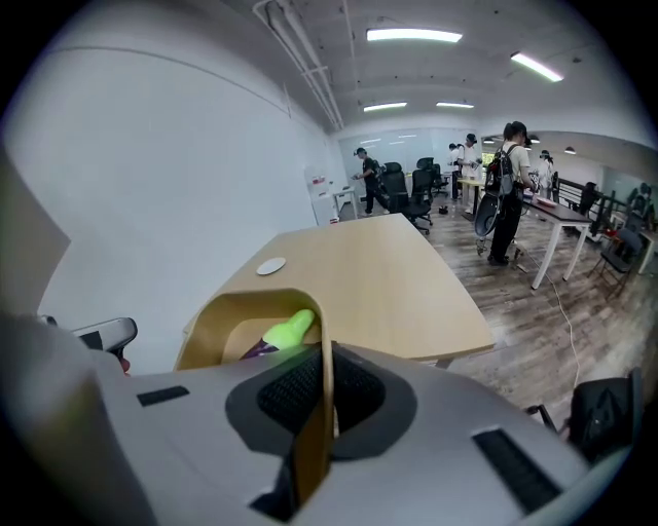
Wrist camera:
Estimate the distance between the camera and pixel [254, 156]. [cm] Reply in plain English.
The photo places pixel [254, 156] at a depth of 100.5 cm.
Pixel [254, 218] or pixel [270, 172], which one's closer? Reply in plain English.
Of the two, pixel [270, 172] and pixel [254, 218], the one nearest the camera is pixel [254, 218].
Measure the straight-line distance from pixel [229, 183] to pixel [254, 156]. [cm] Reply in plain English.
A string stretched from pixel [229, 183] to pixel [254, 156] would measure 41.1 cm.
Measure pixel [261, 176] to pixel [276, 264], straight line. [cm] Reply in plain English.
The distance from pixel [261, 176] to pixel [276, 264] is 85.3 cm.
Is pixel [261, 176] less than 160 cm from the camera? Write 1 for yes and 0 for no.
1
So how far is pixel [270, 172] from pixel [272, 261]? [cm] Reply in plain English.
The segment joining pixel [270, 172] and pixel [272, 261] has a length of 95.9 cm.
